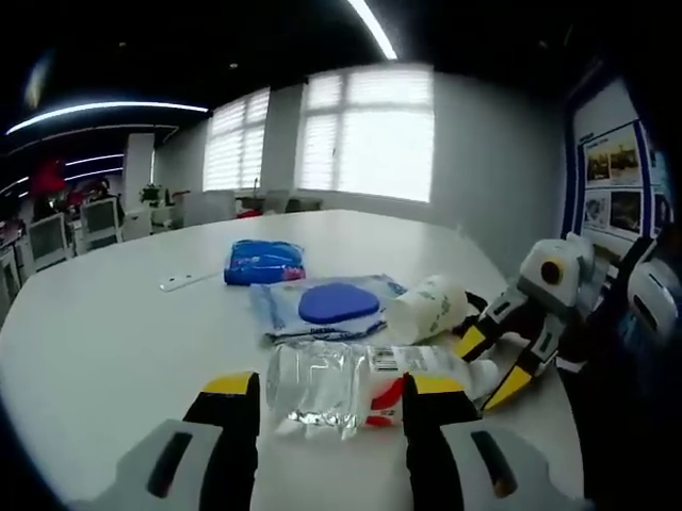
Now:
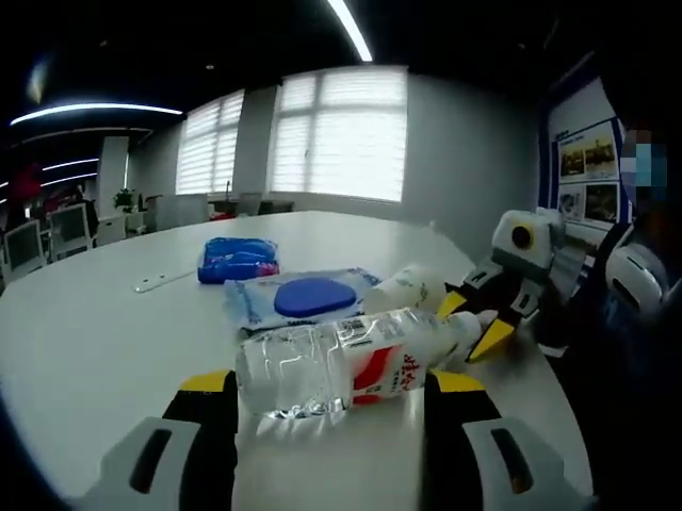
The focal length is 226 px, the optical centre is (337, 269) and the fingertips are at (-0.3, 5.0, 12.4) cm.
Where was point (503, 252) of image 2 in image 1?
[530, 283]
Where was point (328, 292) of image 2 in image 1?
[352, 299]
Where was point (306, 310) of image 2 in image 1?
[330, 317]
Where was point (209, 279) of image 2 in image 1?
[235, 281]
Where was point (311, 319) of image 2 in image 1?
[334, 327]
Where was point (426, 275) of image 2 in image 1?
[450, 286]
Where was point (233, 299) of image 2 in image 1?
[259, 304]
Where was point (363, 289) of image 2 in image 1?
[387, 298]
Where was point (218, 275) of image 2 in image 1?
[245, 278]
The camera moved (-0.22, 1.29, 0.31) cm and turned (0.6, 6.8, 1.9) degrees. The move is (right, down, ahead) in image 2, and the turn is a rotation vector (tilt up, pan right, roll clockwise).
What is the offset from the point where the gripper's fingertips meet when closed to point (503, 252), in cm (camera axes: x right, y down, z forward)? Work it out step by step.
Same point in image 1: (530, 283)
Lens distortion: too large to triangulate
Estimated depth ≈ 19.7 cm
Right of the camera ≈ 18.1 cm
Down from the camera ≈ -1.9 cm
From the fingertips = (right, down, depth) - fingertips = (18.1, -1.9, 19.7) - (-0.3, 5.0, 12.4) = (18.4, -6.9, 7.3) cm
Between the fingers? no
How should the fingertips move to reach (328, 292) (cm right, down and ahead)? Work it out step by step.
Same point in image 1: (352, 299)
Lens distortion: small
Corrected for the turn = (352, 299) rotated by (-0.6, -6.8, -1.9) degrees = (326, 301)
Shift in y = 301 - 292 = 9 px, too small to triangulate
Estimated depth ≈ 29.2 cm
Right of the camera = (x - centre x) × depth / focal length = (328 - 337) × 29.2 / 226 = -1.2 cm
Down from the camera = (y - centre y) × depth / focal length = (292 - 269) × 29.2 / 226 = 3.0 cm
From the fingertips = (right, down, depth) - fingertips = (-1.2, 3.0, 29.2) - (-0.3, 5.0, 12.4) = (-0.9, -2.0, 16.8) cm
Between the fingers? no
